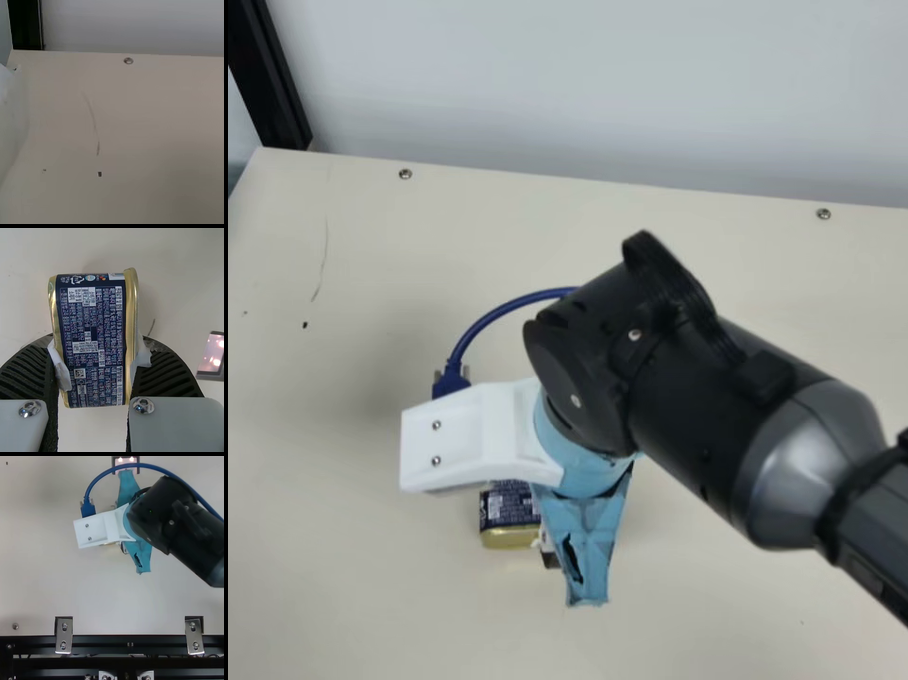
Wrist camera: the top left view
Of the spot at column 100, row 49 and the spot at column 0, row 212, nearest the camera position is the spot at column 0, row 212.
The 3D distance between the spot at column 75, row 58 and the spot at column 107, row 54 comes to 4.9 cm.
Along the camera's viewing axis, the spot at column 107, row 54 is 59.4 cm out.
Along the camera's viewing axis, the spot at column 181, row 167 is 45.2 cm out.
The real-world distance between the spot at column 49, row 47 and the spot at column 181, row 167 is approximately 30.9 cm.
The camera depth at the spot at column 87, row 72 is 56.1 cm.
The photo places the spot at column 75, row 58 at a depth of 58.4 cm.
Looking through the camera, the spot at column 49, row 47 is about 64.0 cm away.
